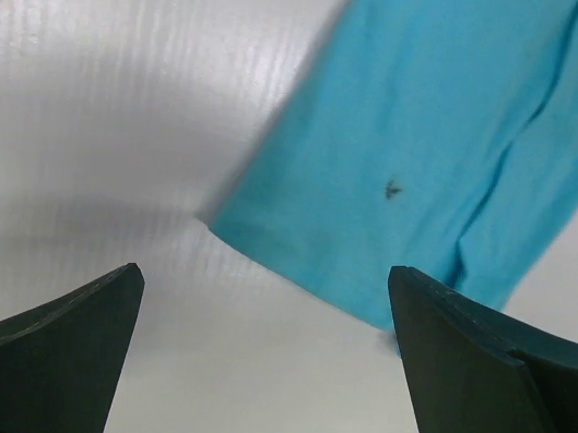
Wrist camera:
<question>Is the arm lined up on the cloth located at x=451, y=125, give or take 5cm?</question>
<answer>No</answer>
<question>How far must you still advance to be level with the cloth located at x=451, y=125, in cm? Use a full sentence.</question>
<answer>The approach-axis offset between the TCP and the cloth located at x=451, y=125 is 9.9cm.</answer>
